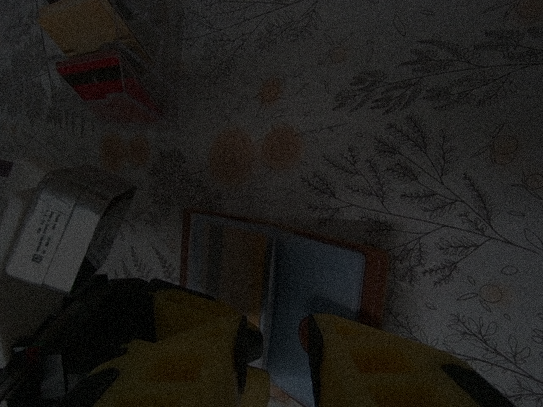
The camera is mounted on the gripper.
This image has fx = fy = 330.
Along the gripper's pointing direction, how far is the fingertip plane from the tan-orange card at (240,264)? ~11.2 centimetres
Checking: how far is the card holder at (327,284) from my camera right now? ~18.0 centimetres
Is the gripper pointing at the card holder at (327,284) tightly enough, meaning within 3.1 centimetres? no
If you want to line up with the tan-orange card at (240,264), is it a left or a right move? left
